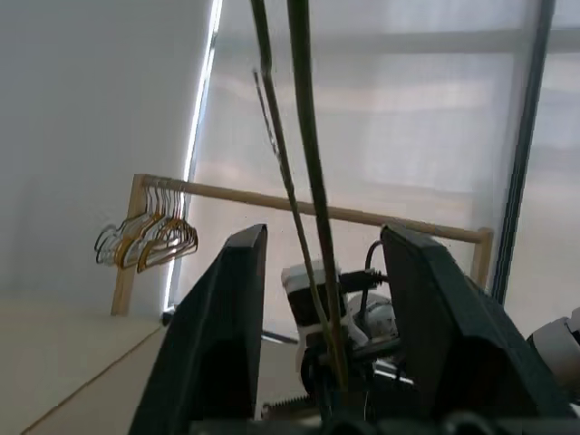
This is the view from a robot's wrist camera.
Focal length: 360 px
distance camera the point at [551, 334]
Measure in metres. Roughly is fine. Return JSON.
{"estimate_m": 0.35}

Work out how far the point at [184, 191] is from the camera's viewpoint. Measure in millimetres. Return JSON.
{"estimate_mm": 804}

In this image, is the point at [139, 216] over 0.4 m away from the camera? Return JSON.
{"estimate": true}

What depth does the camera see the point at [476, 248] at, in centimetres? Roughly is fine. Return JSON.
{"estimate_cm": 72}

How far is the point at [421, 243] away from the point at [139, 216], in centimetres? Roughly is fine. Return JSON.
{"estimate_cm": 80}

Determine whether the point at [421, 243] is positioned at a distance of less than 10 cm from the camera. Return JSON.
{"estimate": true}

